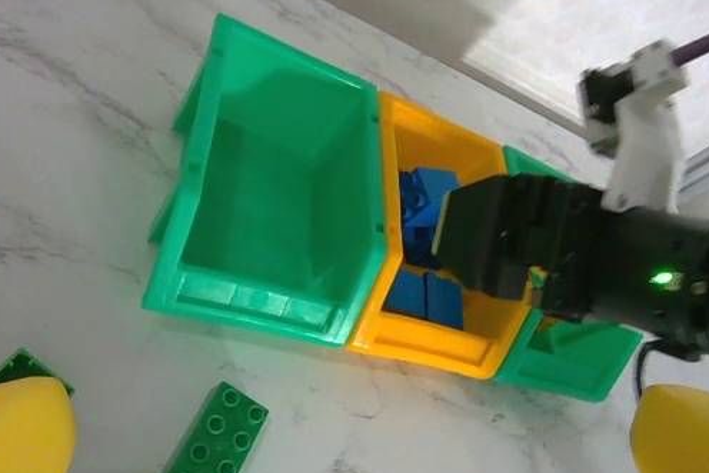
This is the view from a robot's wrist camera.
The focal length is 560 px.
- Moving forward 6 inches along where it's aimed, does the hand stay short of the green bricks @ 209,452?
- Nope
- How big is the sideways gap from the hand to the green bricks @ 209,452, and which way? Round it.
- 3 inches left to line up with the green bricks @ 209,452.
